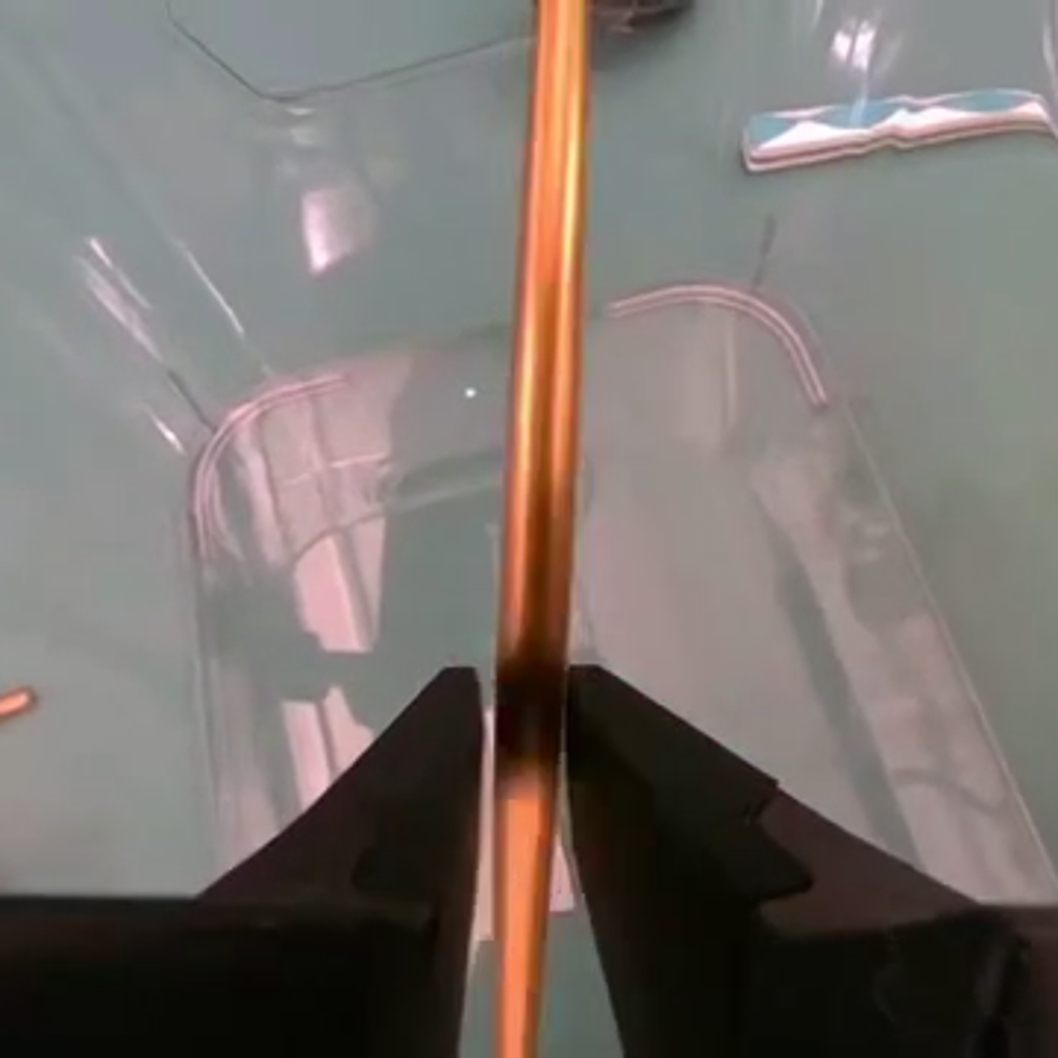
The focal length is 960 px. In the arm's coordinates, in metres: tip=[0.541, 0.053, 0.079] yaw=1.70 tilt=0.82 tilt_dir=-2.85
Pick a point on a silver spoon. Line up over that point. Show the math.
Silver spoon: at (821, 133)
Going straight down, the gripper lands at: (517, 703)
Gap right in the picture ≈ 0.075 m
Gap up in the picture ≈ 0.163 m
Picture right, in the arm's axes = (cos(yaw), sin(yaw)) = (cos(1.70), sin(1.70)) = (-0.129, 0.992)
Picture up, in the arm's axes = (-sin(yaw), cos(yaw)) = (-0.992, -0.129)
Move = gap right · picture right + gap up · picture up = 0.075 · (-0.129, 0.992) + 0.163 · (-0.992, -0.129) = (-0.171, 0.053) m
Target = tip + move = (0.541, 0.053) + (-0.171, 0.053) = (0.370, 0.106) m
Length of the move = √((-0.171)² + 0.053²) = 0.179 m
Lined up to begin with (within 0.02 m)? 0.179 ≥ 0.02, so no
